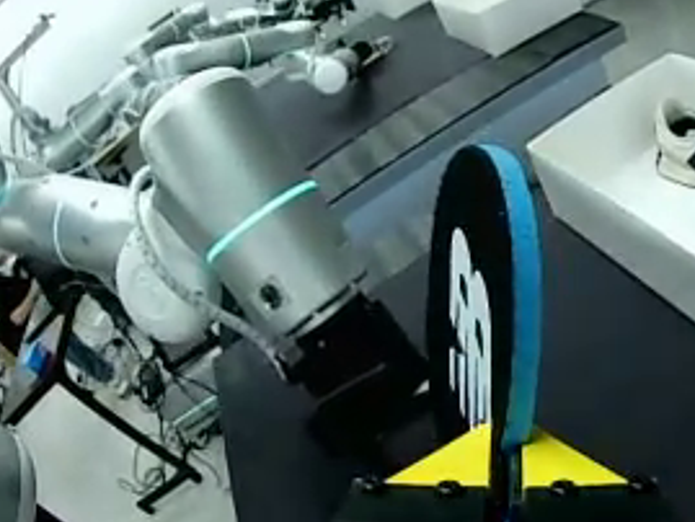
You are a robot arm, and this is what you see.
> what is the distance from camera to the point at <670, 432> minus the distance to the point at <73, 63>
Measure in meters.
-3.52 meters
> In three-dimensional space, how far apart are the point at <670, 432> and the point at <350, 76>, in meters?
1.55 meters
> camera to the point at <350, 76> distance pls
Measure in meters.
1.76 meters
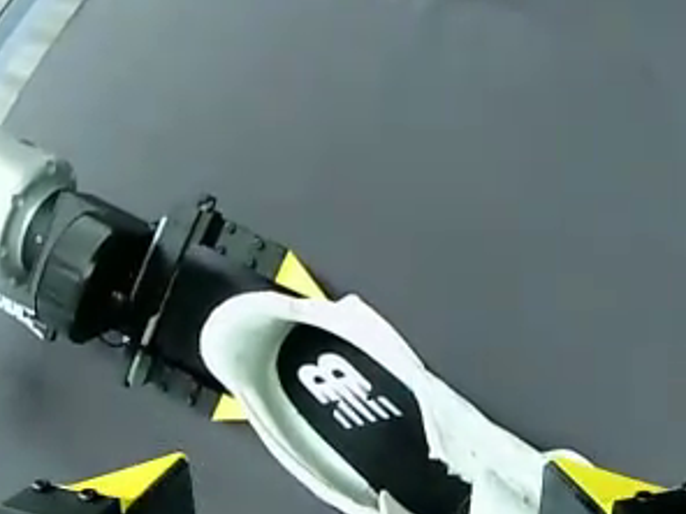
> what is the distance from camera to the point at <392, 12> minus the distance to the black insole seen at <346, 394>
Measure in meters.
0.12 meters
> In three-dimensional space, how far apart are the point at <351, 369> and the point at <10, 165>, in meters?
0.25 meters
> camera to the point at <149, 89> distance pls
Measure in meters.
0.44 meters
